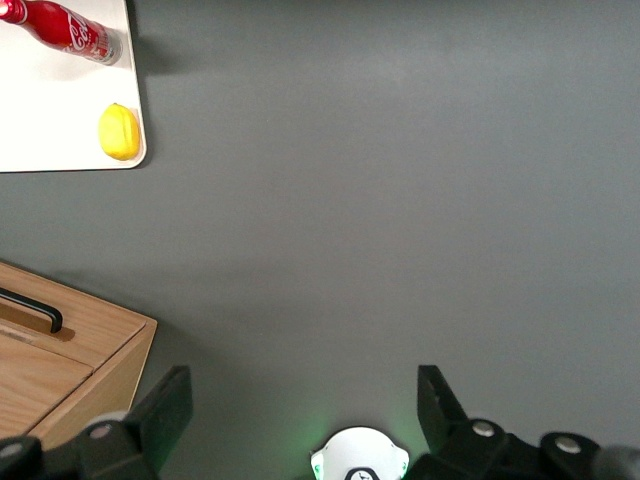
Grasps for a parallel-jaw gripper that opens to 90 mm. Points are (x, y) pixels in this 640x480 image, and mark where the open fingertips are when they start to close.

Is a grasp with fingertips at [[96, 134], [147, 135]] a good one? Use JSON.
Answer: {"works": true}

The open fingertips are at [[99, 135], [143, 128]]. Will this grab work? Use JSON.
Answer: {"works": true}

